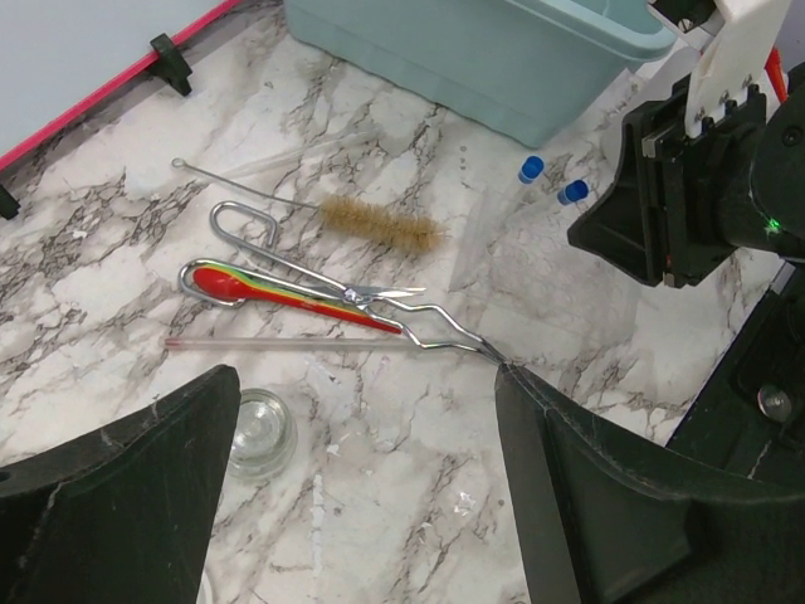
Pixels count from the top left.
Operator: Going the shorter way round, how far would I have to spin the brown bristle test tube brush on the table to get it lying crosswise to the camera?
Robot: 12°
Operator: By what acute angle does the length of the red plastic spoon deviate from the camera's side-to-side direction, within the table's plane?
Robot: 7°
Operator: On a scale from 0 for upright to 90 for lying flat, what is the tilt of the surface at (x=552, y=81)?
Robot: 9°
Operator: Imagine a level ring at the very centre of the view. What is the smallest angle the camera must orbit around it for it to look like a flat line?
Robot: 66°
